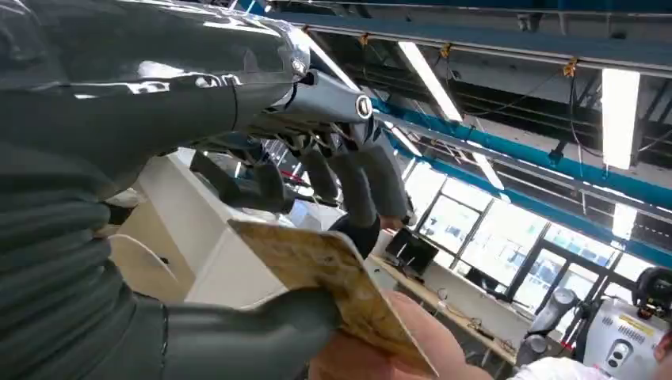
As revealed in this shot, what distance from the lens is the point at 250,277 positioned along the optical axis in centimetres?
51.8
